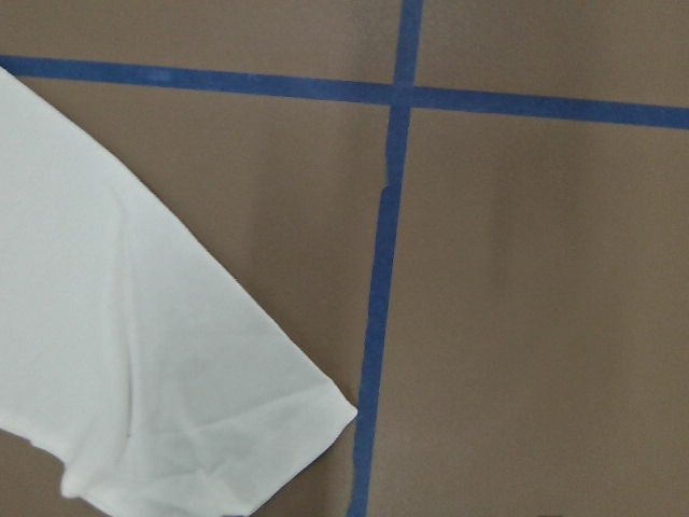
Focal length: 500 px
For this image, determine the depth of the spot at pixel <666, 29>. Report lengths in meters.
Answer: about 0.230 m
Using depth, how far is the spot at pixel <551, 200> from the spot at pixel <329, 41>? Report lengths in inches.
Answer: about 5.2 in
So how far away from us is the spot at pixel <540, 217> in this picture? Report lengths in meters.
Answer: about 0.237 m
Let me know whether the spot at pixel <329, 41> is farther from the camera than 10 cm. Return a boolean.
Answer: true
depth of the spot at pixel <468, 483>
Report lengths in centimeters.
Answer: about 24.4 cm
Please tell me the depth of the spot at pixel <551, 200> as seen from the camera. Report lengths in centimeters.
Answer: about 23.7 cm
